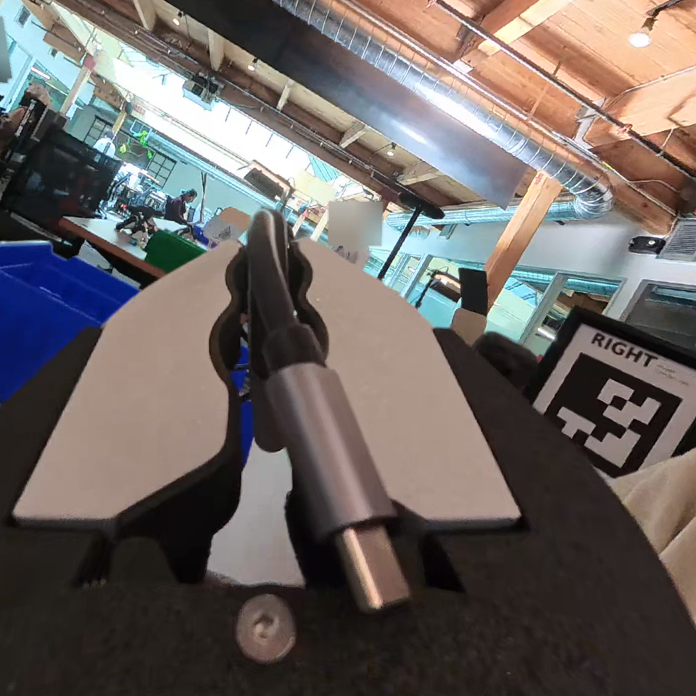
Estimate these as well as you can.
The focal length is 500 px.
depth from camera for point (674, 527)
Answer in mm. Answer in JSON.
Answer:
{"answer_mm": 505}
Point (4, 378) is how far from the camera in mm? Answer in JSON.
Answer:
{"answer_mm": 376}
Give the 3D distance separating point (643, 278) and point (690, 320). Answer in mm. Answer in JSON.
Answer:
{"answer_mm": 519}
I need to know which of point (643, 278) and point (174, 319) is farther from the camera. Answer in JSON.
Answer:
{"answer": "point (643, 278)"}
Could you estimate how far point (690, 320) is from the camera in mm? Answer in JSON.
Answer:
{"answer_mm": 4583}
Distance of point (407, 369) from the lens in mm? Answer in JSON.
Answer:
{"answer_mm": 89}
